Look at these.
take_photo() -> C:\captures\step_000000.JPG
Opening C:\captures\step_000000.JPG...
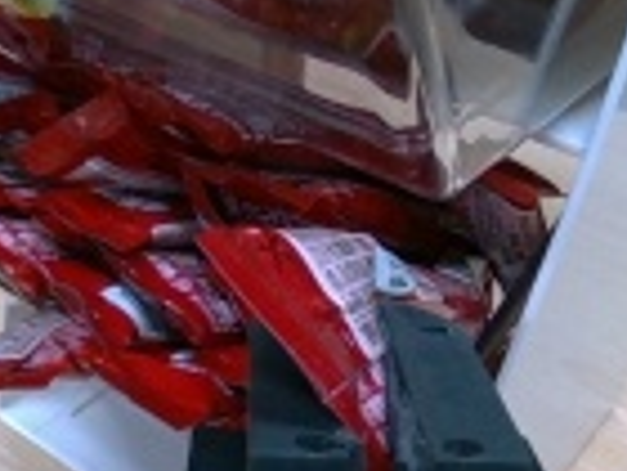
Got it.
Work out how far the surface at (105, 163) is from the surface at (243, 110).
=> 1.2 in
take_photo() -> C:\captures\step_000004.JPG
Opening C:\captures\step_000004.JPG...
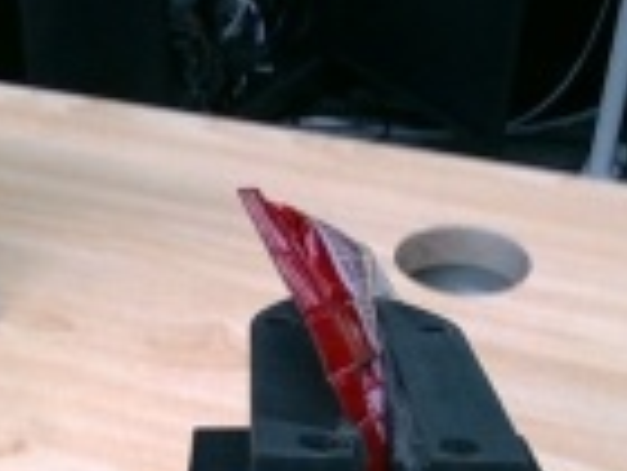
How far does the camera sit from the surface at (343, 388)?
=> 3.6 in
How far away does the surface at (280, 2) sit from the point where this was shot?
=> 78.1 in
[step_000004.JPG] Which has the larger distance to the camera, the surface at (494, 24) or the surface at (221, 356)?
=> the surface at (494, 24)
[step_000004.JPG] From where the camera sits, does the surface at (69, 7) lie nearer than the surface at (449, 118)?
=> yes
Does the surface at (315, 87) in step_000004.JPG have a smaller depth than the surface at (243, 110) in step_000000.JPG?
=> no
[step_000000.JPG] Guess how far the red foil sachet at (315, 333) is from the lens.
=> 4.0 in
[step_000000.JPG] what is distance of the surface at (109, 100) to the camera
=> 6.4 in
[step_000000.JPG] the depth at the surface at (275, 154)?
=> 6.2 in
